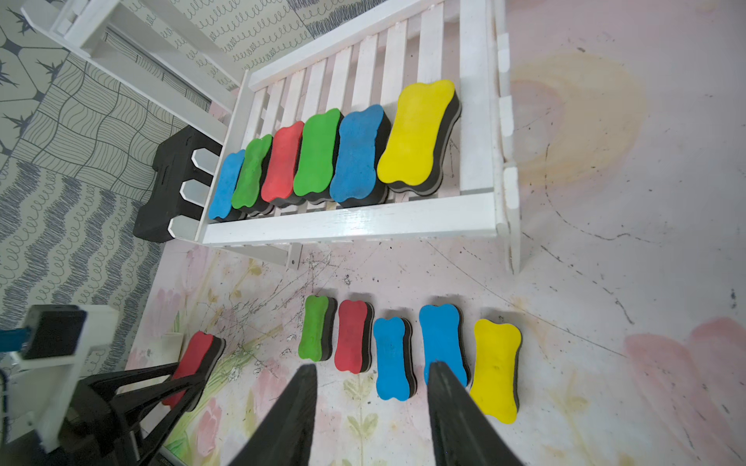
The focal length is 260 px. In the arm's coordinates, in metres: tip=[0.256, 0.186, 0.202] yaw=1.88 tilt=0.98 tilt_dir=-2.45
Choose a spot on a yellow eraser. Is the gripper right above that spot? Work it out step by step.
Yellow eraser: at (498, 337)
Where the gripper would land: (462, 363)
Error right in the picture ~ 0.034 m
Error up in the picture ~ 0.020 m
Picture right, in the arm's axes = (cos(yaw), sin(yaw)) = (cos(1.88), sin(1.88)) = (-0.304, 0.953)
Picture up, in the arm's axes = (-sin(yaw), cos(yaw)) = (-0.953, -0.304)
Move = error right * picture right + error up * picture up = 0.034 * (-0.304, 0.953) + 0.020 * (-0.953, -0.304) = (-0.029, 0.026) m
Target = tip + move = (0.256, 0.186) + (-0.029, 0.026) = (0.227, 0.212) m
Length of the move = sqrt((-0.029)**2 + 0.026**2) = 0.039 m
Lined up (within 0.02 m)? 0.039 >= 0.02, so no
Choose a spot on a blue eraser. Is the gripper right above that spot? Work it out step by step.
Blue eraser: at (439, 319)
Where the gripper would land: (462, 363)
Error right in the picture ~ -0.017 m
Error up in the picture ~ 0.036 m
Picture right, in the arm's axes = (cos(yaw), sin(yaw)) = (cos(1.88), sin(1.88)) = (-0.304, 0.953)
Picture up, in the arm's axes = (-sin(yaw), cos(yaw)) = (-0.953, -0.304)
Move = error right * picture right + error up * picture up = -0.017 * (-0.304, 0.953) + 0.036 * (-0.953, -0.304) = (-0.029, -0.027) m
Target = tip + move = (0.256, 0.186) + (-0.029, -0.027) = (0.227, 0.159) m
Length of the move = sqrt((-0.029)**2 + (-0.027)**2) = 0.040 m
Lined up (within 0.02 m)? 0.040 >= 0.02, so no
